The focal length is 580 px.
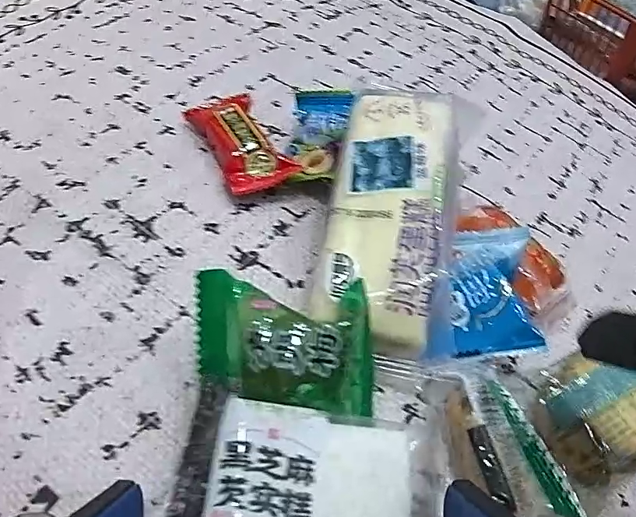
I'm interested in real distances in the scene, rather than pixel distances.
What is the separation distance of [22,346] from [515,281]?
0.613 ft

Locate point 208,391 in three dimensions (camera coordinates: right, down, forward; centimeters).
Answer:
(-3.2, 3.8, 16.3)

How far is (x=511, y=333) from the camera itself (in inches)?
7.67

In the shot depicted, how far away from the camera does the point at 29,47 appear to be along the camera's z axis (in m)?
0.318

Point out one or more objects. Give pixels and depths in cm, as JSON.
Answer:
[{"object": "green packet", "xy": [300, 353], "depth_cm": 16.1}, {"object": "long cream bar", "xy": [391, 220], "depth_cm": 20.6}, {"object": "orange basket", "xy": [612, 35], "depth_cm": 45.6}, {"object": "patterned bed cover", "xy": [51, 237], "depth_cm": 21.5}, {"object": "red candy", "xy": [241, 142], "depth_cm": 25.6}, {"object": "blue packet", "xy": [479, 307], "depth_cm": 20.1}]

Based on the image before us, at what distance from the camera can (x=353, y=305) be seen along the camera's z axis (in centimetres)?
17.7

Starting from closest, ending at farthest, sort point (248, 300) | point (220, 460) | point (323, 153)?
1. point (220, 460)
2. point (248, 300)
3. point (323, 153)

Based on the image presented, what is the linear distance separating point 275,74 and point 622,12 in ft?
1.080

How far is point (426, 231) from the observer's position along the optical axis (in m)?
0.201

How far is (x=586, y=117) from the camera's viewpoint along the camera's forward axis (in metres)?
0.390

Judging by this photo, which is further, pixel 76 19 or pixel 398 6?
pixel 398 6

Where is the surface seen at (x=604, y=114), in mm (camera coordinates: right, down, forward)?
(220, -119, 402)

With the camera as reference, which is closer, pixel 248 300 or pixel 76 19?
pixel 248 300

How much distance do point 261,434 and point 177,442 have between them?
0.123ft

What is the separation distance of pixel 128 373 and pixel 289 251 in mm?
84

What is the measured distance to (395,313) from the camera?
0.615 feet

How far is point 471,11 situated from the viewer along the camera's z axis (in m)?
0.467

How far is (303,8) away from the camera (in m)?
0.394
